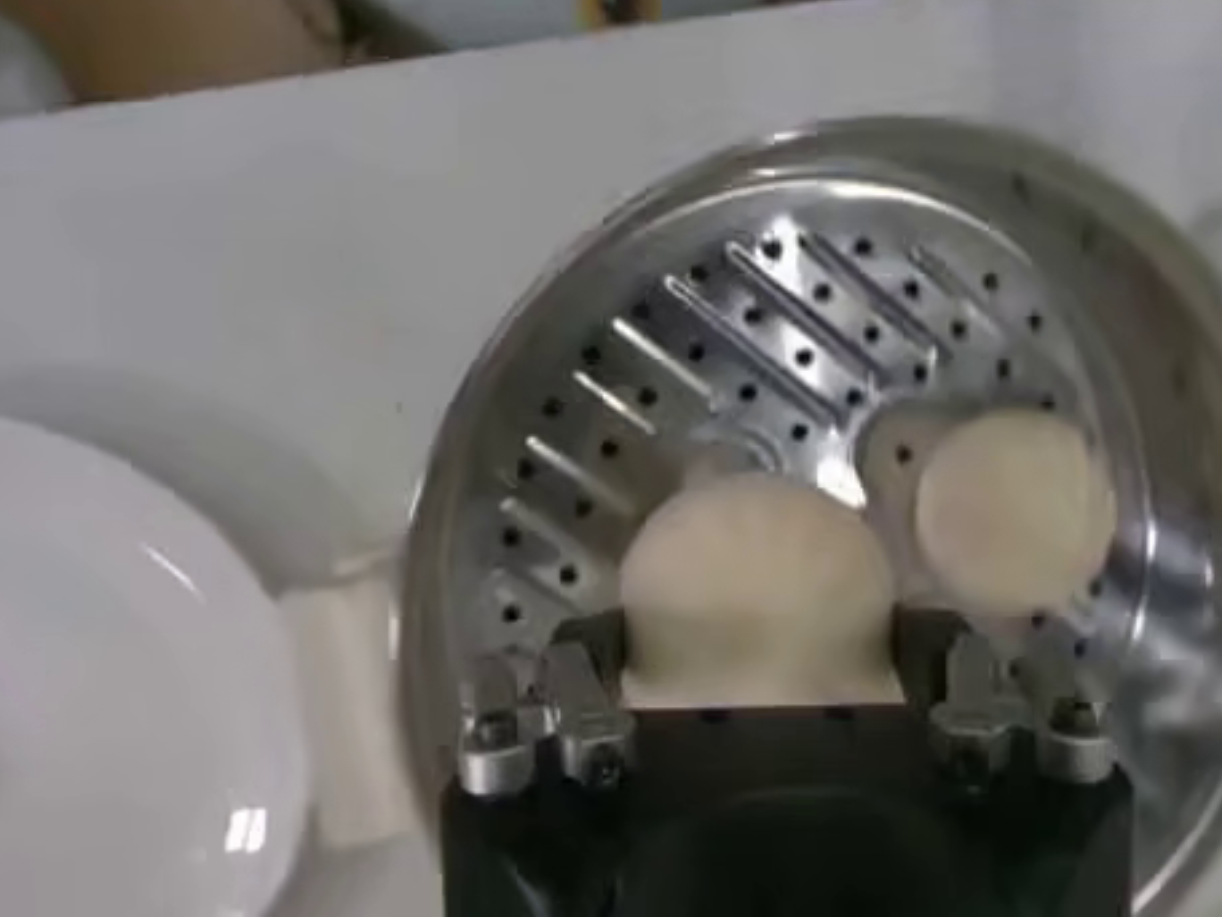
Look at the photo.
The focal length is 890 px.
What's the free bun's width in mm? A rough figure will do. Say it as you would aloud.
Seventy-two millimetres.

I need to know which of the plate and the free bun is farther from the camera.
The plate.

